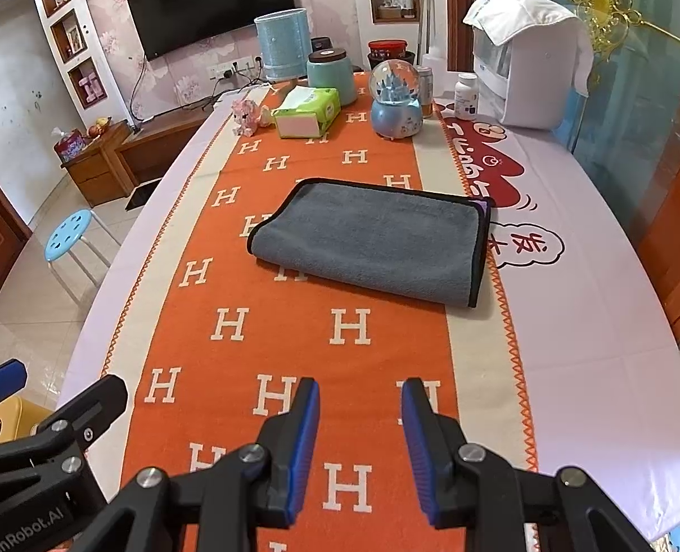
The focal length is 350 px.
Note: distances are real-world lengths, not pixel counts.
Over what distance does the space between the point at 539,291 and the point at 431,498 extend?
1.248ft

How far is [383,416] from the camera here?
31.1 centimetres

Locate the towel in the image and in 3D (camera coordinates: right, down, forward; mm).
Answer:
(370, 242), at (39, -43, 440)

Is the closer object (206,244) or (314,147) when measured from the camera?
(206,244)

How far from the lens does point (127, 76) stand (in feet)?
6.255

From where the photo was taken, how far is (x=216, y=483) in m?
0.066

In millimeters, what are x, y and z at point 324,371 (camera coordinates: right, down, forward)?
(-17, 99, 350)

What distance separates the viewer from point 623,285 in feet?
1.161

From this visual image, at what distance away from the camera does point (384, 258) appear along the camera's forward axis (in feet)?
1.366

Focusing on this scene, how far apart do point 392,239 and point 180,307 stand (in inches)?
11.86

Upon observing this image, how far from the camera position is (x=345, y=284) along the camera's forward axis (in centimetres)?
41.9

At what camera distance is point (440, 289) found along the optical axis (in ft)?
1.200

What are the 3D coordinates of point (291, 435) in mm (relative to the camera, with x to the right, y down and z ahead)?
(-14, 44, 88)

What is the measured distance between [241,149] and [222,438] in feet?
1.934

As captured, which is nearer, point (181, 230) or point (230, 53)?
point (181, 230)

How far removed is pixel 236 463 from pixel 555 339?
0.371 meters

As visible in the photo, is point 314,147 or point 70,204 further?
point 70,204

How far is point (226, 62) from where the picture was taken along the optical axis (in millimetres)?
1939
